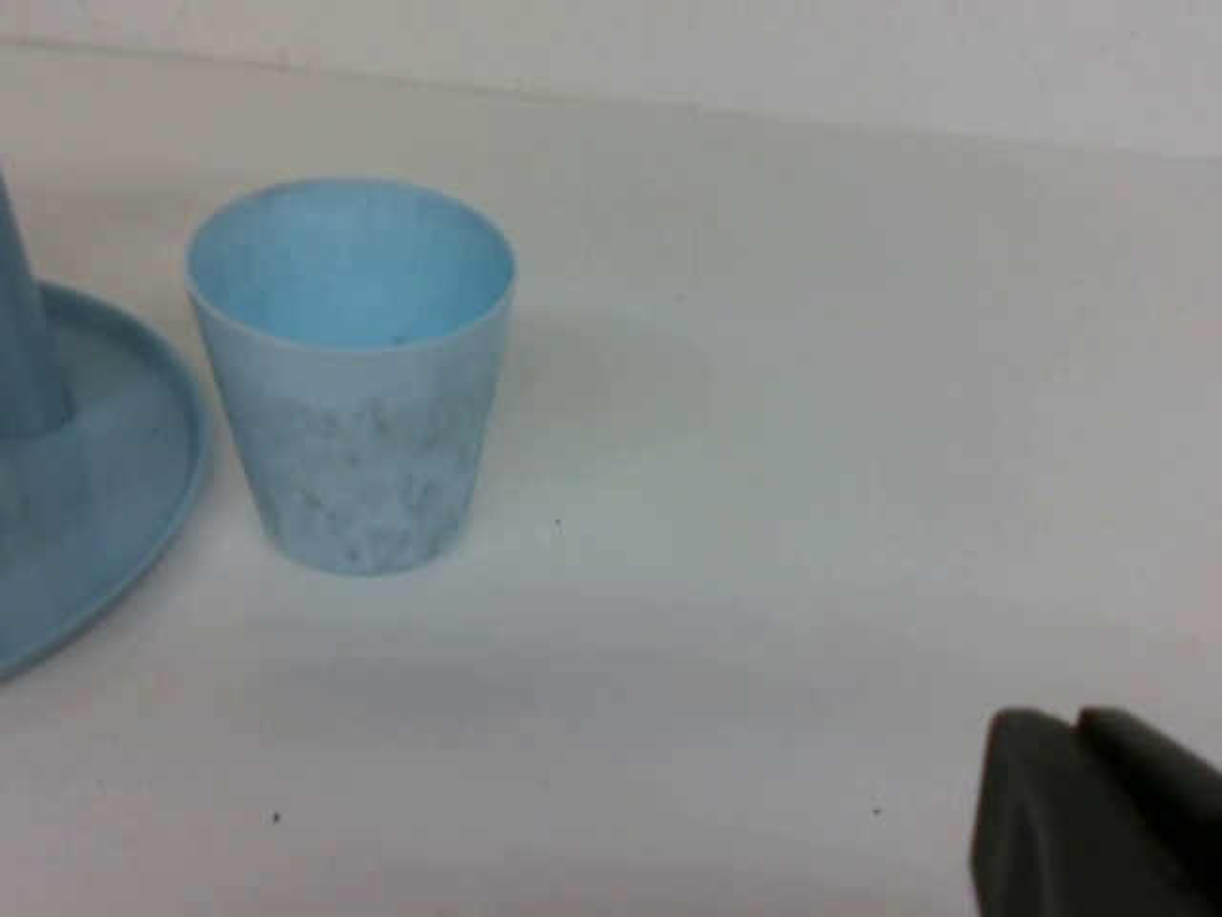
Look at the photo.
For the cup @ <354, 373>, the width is 3 inches.
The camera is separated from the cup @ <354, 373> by 10 inches.
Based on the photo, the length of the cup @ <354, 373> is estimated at 4 inches.
